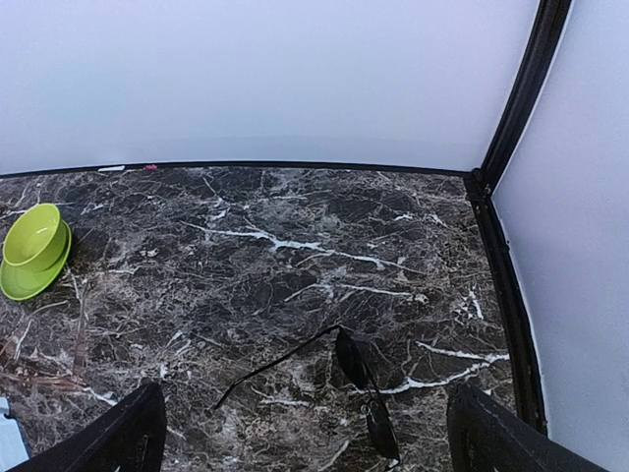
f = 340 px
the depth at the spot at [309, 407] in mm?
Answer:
around 306 millimetres
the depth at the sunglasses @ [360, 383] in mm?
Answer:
around 319 millimetres
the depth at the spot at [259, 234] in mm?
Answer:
around 438 millimetres
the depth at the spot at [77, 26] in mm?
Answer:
around 343 millimetres
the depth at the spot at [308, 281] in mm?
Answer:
around 394 millimetres
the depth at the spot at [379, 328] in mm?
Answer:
around 356 millimetres
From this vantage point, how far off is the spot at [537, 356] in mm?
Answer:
around 348 millimetres
